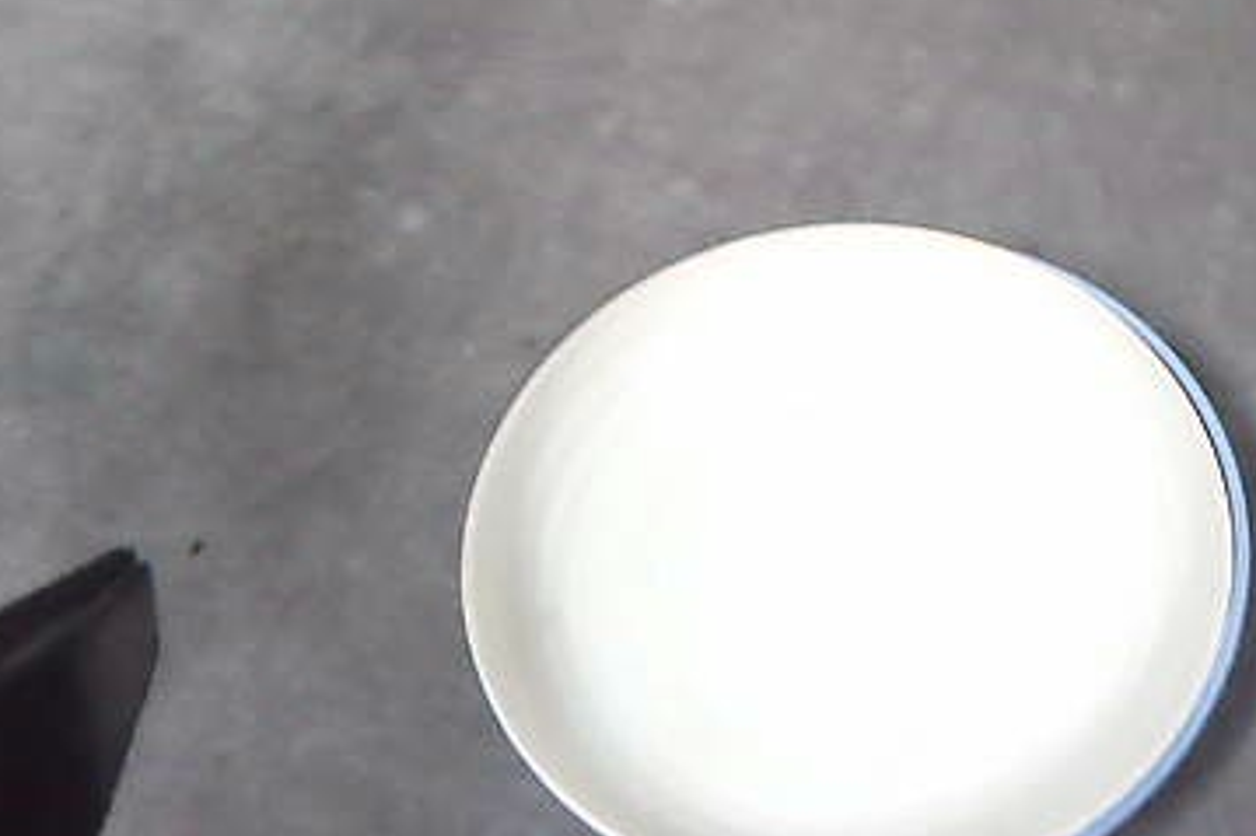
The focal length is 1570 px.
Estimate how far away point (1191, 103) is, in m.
0.520
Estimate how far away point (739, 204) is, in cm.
53.5
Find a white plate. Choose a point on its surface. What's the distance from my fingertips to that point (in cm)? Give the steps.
Where the fingertips would meet: pixel (743, 597), depth ≈ 12.3 cm
White plate: pixel (855, 540), depth ≈ 44.2 cm
Ahead = object depth - fingertip depth = 44.2 - 12.3 = 31.9 cm
Right of the fingertips ≈ 3.4 cm
Down from the fingertips ≈ 6.1 cm
Distance = sqrt(ahead^2 + right^2 + down^2) = sqrt(31.9^2 + 3.4^2 + 6.1^2) = 32.7 cm
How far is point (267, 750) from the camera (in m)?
0.446
